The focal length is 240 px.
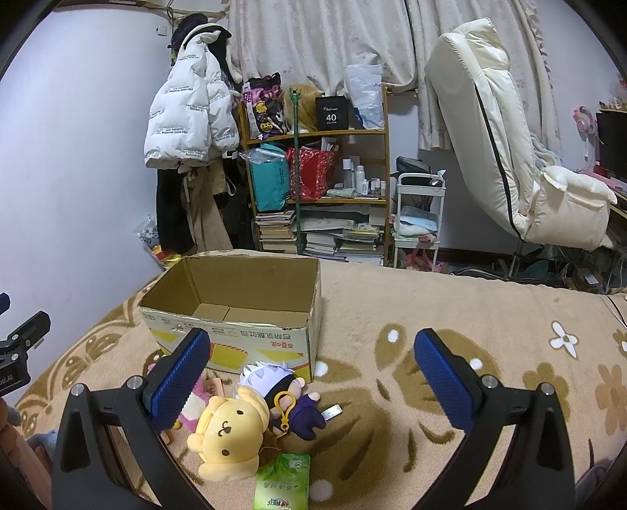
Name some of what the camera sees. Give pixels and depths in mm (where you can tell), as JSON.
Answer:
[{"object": "white trolley", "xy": [419, 220], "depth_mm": 963}, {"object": "yellow dog plush", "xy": [231, 432], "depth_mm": 170}, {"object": "cream recliner", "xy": [510, 157]}, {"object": "green wipes pack", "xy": [282, 487]}, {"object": "cluttered shelf", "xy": [318, 177], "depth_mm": 1069}]

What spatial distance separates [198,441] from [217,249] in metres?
1.194

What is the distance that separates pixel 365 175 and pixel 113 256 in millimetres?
1410

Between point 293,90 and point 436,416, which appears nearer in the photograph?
point 436,416

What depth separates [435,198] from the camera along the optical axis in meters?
1.047

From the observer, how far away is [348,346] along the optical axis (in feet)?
1.136

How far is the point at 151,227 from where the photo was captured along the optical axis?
109.5 cm

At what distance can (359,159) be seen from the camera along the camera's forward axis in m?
1.183

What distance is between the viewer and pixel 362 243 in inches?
47.12

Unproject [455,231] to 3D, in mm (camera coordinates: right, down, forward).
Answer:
(851, -171, 1250)

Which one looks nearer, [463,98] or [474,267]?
[463,98]

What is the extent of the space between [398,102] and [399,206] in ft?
2.126

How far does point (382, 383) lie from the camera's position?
11.11 inches

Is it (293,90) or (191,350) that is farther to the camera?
(293,90)

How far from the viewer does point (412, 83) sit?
0.861m

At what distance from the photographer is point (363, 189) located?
1.121 m

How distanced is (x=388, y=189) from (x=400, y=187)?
0.500ft

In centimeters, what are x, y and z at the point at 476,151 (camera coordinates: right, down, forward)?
(55.2, -36.7, 61.4)
